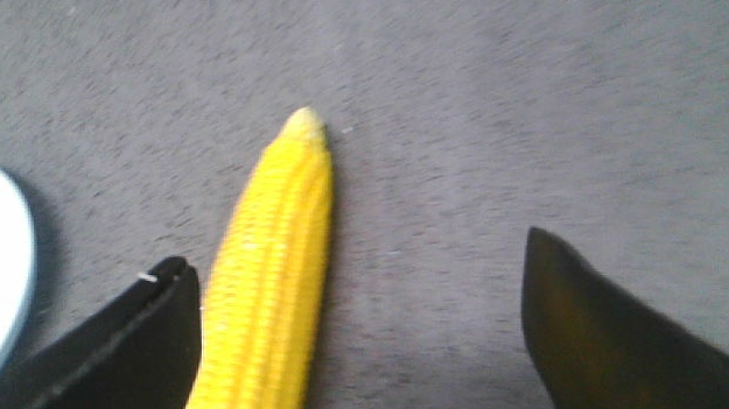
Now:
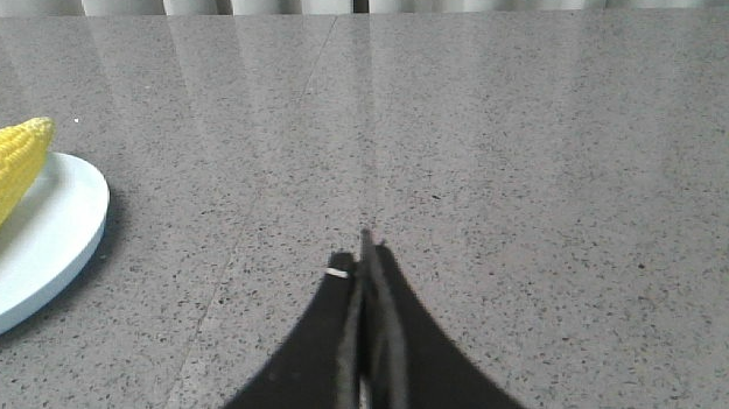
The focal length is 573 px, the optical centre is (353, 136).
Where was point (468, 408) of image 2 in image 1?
on the gripper
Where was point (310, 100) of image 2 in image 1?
[281, 38]
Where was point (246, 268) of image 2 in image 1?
hidden
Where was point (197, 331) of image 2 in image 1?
out of view
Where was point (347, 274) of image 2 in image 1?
on the gripper
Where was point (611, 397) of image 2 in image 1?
out of view
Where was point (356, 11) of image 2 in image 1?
out of view
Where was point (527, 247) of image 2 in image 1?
hidden
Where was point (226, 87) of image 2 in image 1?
[172, 13]
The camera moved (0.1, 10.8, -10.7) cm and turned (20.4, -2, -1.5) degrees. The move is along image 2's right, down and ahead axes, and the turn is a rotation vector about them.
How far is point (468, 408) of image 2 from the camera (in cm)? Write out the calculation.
In image 1: it moves with the camera, so can't triangulate
Estimated depth ~ 6.4 cm
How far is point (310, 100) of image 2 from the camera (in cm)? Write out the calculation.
In image 1: (281, 38)
Lens distortion: small
With the camera's turn undone = (281, 38) rotated by (-20.4, 2, 1.5) degrees = (301, 243)
Shift in y = 243 - 100 = 143 px
Pixels from centre = 243 - 136 = 107 px
Depth = (focal length * move down - pixels from centre * move ahead) / shift = (573 * 10.8 - 107 * (-10.7)) / 143 = (6188.4 - (-1144.9)) / 143 = 7333.3 / 143 = 51.3 cm
